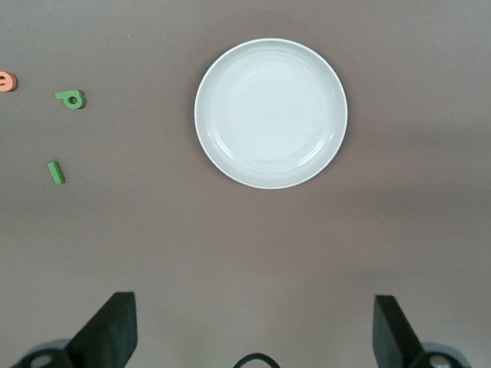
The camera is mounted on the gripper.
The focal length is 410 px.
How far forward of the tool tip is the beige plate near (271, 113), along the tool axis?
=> The axial distance from the jaws to the beige plate near (271, 113) is 0.392 metres.
